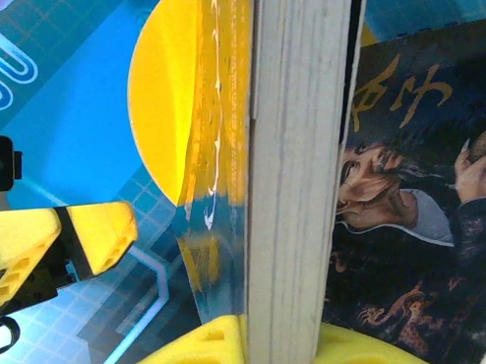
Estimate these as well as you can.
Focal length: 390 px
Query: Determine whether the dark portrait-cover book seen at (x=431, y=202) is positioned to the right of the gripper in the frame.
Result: yes
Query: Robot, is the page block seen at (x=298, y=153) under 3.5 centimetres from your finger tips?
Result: no
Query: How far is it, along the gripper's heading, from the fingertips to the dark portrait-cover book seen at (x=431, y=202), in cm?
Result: ~5 centimetres
